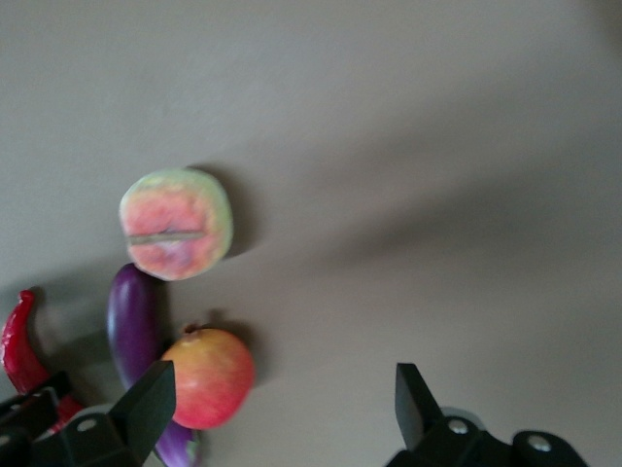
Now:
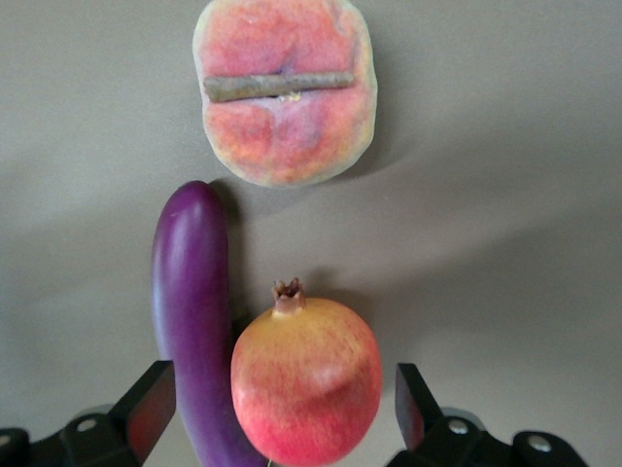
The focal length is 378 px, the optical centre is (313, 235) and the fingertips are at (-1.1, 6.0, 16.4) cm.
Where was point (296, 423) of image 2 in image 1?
[192, 405]
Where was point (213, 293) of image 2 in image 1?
[147, 330]
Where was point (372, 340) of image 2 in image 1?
[243, 354]
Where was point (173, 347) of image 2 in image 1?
[124, 363]
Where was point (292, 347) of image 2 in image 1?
[188, 363]
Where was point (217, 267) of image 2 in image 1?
[148, 314]
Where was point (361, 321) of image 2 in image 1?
[237, 343]
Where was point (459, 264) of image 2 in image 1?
[299, 304]
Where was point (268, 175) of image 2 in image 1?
[167, 277]
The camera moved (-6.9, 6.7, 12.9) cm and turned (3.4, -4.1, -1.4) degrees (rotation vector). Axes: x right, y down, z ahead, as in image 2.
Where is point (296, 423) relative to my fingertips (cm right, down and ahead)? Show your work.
In image 1: (192, 405)
Lens distortion: small
Without the rotation = (192, 405) rotated by (-3.4, 4.1, 1.4) degrees = (214, 426)
Shift in x = 214 - 296 = -82 px
Pixels from centre = 214 - 313 = -99 px
Depth = (focal length * move right - pixels from centre * move ahead) / shift = (378 * (-6.9) - (-99) * 12.9) / (-82) = (-2608.2 - (-1277.1)) / (-82) = -1331.1 / (-82) = 16.2 cm
Right of the camera = (x - centre x) * depth / focal length = (296 - 313) * 16.2 / 378 = -0.7 cm
Down from the camera = (y - centre y) * depth / focal length = (423 - 235) * 16.2 / 378 = 8.1 cm
Offset = (right, down, depth) - fingertips = (-0.7, 8.1, 16.2) - (-1.1, 6.0, 16.4) = (0.4, 2.1, -0.2) cm
Would closing now pinch that exact spot? no
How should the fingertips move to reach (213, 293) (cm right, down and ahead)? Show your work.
In image 1: (147, 330)
Lens distortion: small
Without the rotation = (147, 330) rotated by (-3.4, 4.1, 1.4) degrees = (173, 347)
Shift in y = 347 - 293 = 54 px
Pixels from centre = 347 - 235 = 112 px
Depth = (focal length * move down - pixels from centre * move ahead) / shift = (378 * 6.7 - 112 * 12.9) / 54 = (2532.6 - 1444.8) / 54 = 1087.8 / 54 = 20.1 cm
Right of the camera = (x - centre x) * depth / focal length = (213 - 313) * 20.1 / 378 = -5.3 cm
Down from the camera = (y - centre y) * depth / focal length = (293 - 235) * 20.1 / 378 = 3.1 cm
Offset = (right, down, depth) - fingertips = (-5.3, 3.1, 20.1) - (-1.1, 6.0, 16.4) = (-4.2, -2.9, 3.7) cm
Would closing now pinch that exact spot? no
